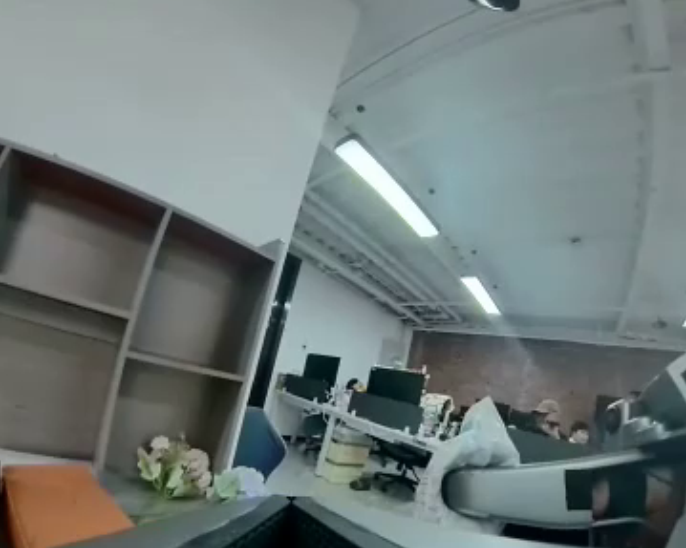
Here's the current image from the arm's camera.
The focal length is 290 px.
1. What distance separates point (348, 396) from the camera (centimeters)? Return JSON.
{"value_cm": 281.8}
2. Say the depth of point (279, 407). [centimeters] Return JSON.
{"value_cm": 350.6}
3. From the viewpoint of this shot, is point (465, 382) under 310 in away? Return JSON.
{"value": true}
